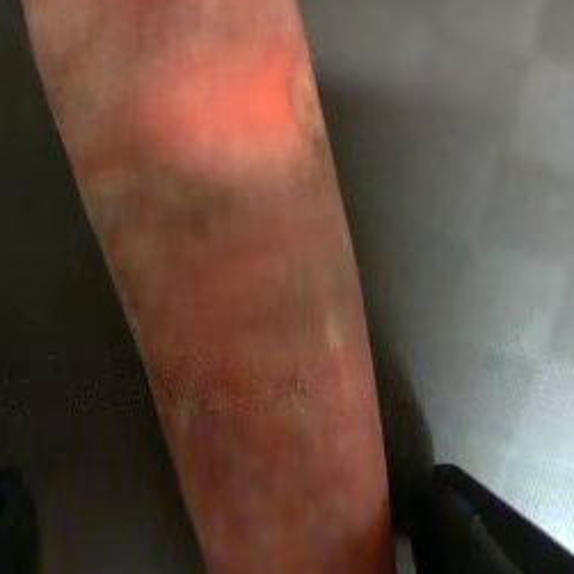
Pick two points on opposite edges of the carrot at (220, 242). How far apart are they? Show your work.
True size ≈ 2.6 cm
Edge pixels: (110, 270), (340, 212)
Size in the image = √((340 - 110)² + (270 - 212)²) = 237 px
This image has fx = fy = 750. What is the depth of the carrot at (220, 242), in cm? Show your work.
Distance from the camera = focal length × true size / size in the image = 750 × 2.6 / 237 = 8.2 cm
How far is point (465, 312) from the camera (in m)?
0.10
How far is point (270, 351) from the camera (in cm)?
8.0
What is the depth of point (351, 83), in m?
0.09
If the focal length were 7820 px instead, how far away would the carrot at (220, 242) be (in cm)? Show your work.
Distance from the camera = focal length × true size / size in the image = 7820 × 2.6 / 237 = 85.8 cm
